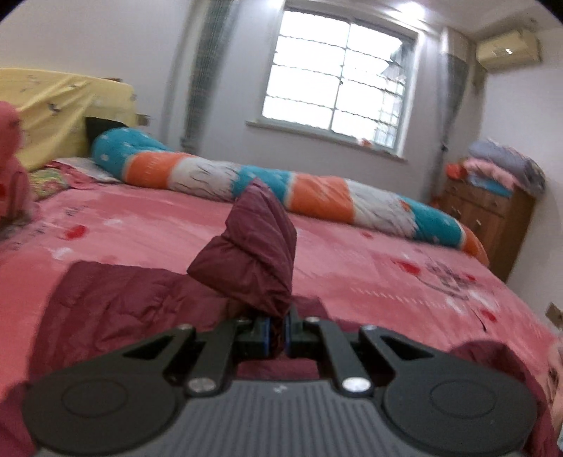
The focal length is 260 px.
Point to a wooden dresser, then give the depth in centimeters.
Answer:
(489, 218), 128.8 centimeters

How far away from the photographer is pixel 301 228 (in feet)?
2.48

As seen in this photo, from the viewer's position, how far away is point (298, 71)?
1918 mm

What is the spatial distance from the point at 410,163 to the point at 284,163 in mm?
1112

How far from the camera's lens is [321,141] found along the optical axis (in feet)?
6.69

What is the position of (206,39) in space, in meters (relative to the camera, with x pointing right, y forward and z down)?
(-0.602, 1.608, -1.731)

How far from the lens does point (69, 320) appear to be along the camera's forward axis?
22.7 cm

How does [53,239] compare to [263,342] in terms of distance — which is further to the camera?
[53,239]

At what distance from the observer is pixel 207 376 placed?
0.208ft

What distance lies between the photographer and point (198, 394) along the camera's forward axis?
5.6 cm

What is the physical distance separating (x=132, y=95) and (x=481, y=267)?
79.59 inches

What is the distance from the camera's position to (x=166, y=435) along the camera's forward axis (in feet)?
0.13

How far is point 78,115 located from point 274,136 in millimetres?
1532

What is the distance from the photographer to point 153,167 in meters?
0.89

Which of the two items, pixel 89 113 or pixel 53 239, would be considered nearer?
pixel 53 239

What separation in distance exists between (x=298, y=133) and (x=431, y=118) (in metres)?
1.22

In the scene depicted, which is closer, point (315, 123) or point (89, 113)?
point (89, 113)

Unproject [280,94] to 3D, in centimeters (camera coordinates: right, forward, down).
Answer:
(1.7, 200.5, -133.3)
